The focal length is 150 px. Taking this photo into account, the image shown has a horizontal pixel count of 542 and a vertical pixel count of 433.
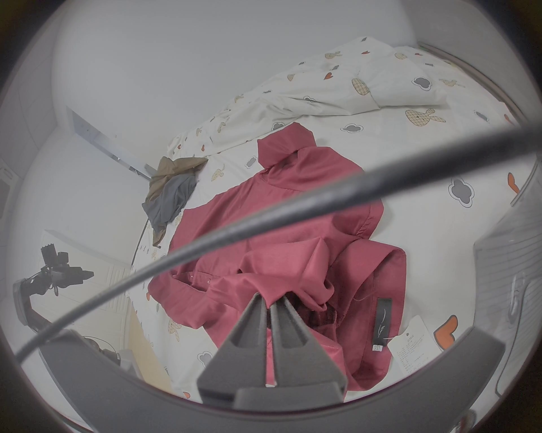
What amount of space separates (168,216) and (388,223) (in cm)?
73.5

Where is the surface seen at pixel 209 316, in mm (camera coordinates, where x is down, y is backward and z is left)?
(169, -208, 104)

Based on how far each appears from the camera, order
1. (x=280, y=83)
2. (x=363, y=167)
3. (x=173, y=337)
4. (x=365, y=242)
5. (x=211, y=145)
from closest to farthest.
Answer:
(x=365, y=242), (x=363, y=167), (x=173, y=337), (x=280, y=83), (x=211, y=145)

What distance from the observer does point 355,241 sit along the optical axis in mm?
160

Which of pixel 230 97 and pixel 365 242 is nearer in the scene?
pixel 365 242

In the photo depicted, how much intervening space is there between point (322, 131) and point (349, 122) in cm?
6.6

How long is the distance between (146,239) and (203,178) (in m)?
0.671

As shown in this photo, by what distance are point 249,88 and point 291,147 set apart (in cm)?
85.7

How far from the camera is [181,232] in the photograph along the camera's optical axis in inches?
18.50

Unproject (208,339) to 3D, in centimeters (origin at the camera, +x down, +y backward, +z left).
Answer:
(24.8, -22.6, 12.5)

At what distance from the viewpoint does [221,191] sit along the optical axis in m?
0.439

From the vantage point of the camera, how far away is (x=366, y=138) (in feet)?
0.756

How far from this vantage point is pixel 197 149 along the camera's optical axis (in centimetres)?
83.6

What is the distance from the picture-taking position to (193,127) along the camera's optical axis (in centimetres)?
106.4

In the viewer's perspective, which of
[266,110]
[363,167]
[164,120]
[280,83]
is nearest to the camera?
[363,167]

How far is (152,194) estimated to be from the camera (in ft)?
1.860

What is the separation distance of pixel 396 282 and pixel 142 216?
12.191 ft

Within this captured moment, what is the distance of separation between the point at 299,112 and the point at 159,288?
648 millimetres

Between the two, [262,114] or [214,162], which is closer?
[262,114]

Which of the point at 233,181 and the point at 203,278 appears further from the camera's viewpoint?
the point at 233,181

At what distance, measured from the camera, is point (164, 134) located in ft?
3.835

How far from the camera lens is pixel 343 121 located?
282 mm

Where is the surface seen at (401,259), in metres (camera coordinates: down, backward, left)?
(0.045, -0.120, -0.140)
